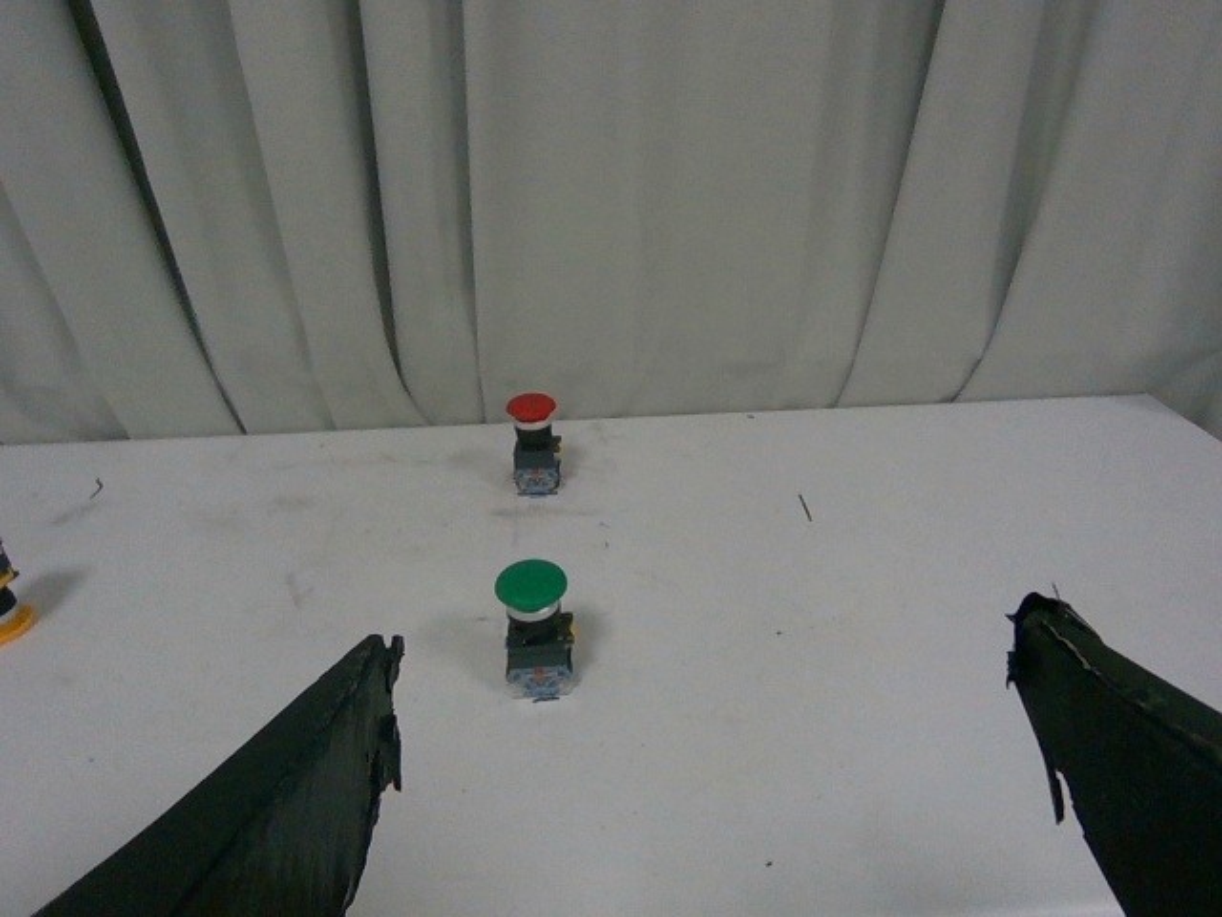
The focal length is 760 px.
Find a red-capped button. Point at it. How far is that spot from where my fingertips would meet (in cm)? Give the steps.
Where the fingertips would meet: at (672, 638), depth ≈ 10.0 cm
Red-capped button: at (527, 409), depth ≈ 58.2 cm
Ahead = object depth − fingertip depth = 58.2 − 10.0 = 48.2 cm
Right of the fingertips ≈ -7.3 cm
Down from the fingertips ≈ -6.7 cm
Total distance = √(ahead² + right² + down²) = √(48.2² + (-7.3)² + (-6.7)²) = 49.2 cm
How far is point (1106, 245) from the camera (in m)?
0.63
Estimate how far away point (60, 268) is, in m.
0.60
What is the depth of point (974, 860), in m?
0.34
